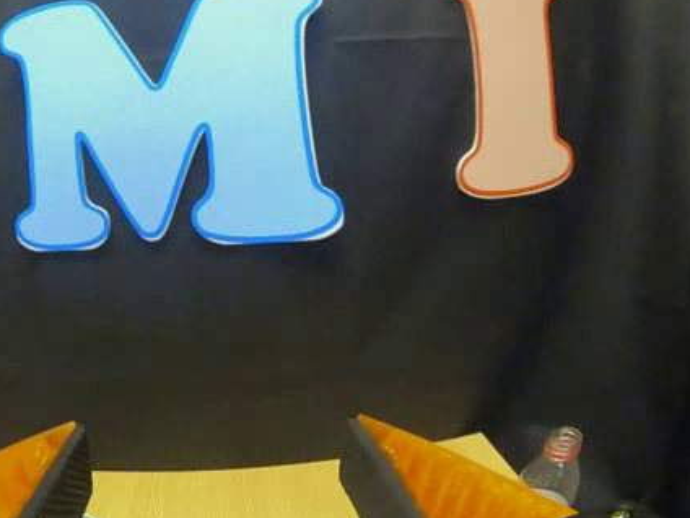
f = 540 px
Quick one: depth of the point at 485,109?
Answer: About 50.3 cm
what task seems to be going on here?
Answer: it's not clear, as the gripper is just open over a table and isn't holding anything.
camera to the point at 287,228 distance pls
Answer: About 49.5 cm
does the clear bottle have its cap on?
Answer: no, the bottle looks uncapped.
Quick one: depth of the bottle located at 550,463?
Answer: About 35.0 cm
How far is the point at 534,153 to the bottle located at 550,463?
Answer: About 34.7 cm
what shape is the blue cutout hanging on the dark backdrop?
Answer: a letter m
